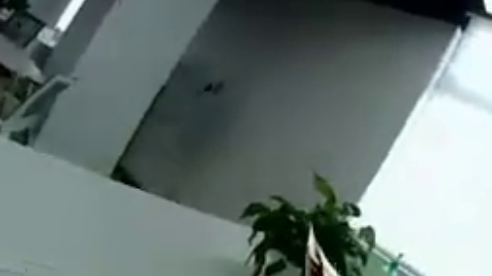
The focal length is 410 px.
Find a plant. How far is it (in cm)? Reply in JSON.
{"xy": [281, 226], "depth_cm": 111.8}
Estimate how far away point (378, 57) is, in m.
2.989
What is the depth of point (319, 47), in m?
3.297
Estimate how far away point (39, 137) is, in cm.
263.8
